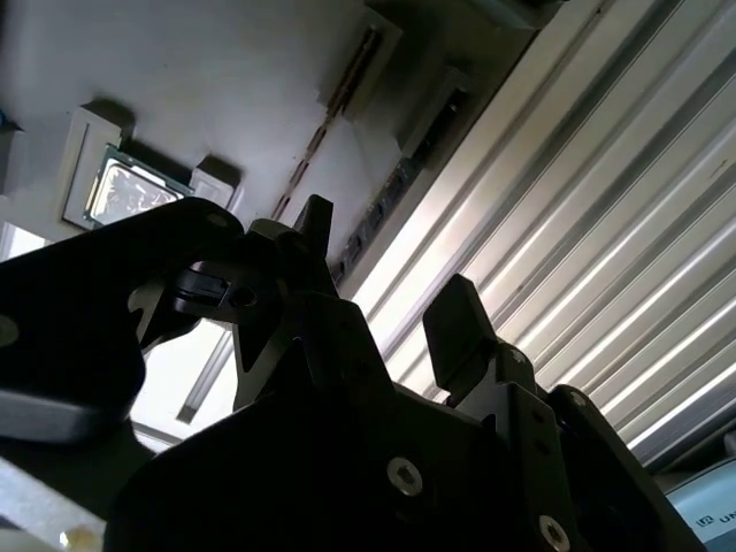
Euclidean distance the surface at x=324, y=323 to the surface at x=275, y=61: 128 mm
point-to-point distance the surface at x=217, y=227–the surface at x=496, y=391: 73 mm
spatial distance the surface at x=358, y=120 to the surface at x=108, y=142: 100 mm
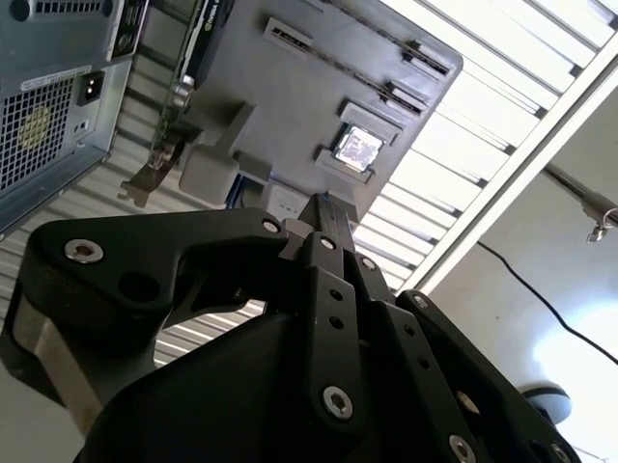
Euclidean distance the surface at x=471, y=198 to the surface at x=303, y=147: 180 mm
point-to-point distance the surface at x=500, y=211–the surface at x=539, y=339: 1522 mm
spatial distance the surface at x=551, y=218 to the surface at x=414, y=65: 1208 mm
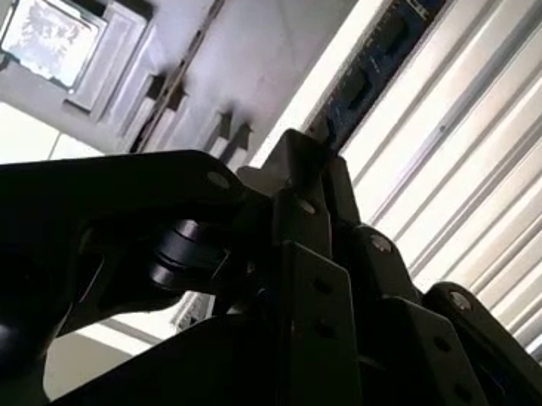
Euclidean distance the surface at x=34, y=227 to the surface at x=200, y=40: 193 mm
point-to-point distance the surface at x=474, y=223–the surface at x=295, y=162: 203 mm
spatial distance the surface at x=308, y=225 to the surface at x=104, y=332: 278 mm
